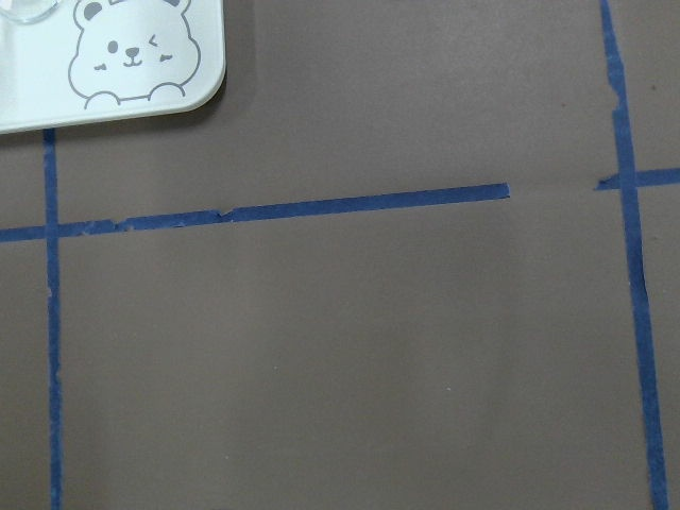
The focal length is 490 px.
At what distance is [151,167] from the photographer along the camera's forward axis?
354mm

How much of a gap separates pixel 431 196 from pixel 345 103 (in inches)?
3.43

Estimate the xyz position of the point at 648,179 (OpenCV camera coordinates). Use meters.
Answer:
(0.193, -0.047, 0.307)

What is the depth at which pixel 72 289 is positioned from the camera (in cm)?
35.7

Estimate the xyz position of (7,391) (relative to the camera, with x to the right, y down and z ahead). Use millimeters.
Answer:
(-244, 101, 358)

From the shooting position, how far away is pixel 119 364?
1.142ft

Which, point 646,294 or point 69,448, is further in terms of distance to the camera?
point 69,448

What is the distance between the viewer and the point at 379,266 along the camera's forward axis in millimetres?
327

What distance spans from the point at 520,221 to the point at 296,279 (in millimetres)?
151

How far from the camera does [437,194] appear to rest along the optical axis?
0.325 m

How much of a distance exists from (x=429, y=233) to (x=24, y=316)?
29.9cm

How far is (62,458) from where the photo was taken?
0.349 m

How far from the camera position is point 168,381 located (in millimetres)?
342

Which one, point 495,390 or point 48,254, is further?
point 48,254

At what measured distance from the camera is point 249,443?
13.06 inches

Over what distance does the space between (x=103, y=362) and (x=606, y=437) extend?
0.337 m

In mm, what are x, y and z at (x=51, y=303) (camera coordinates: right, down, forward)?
(-212, 36, 358)

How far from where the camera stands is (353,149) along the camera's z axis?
0.335 meters

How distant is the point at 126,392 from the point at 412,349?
202 mm

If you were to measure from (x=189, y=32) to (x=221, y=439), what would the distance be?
288 mm

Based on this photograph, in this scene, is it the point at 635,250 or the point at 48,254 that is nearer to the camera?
the point at 635,250
